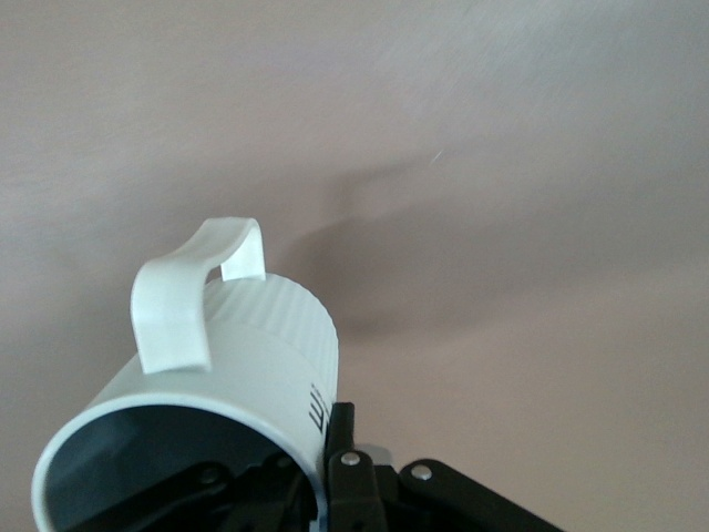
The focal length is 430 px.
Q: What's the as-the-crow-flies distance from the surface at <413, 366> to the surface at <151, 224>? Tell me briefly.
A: Around 186 millimeters.
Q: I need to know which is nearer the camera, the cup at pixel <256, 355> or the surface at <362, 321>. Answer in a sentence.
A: The cup at pixel <256, 355> is nearer the lens.
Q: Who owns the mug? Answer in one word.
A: Unknown
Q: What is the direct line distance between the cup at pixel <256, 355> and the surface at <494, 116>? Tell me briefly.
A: Around 186 millimeters.
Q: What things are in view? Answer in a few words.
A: A white mug and a black gripper
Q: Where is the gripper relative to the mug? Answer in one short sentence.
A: The black gripper is holding the mug by its side, with one finger inside it.
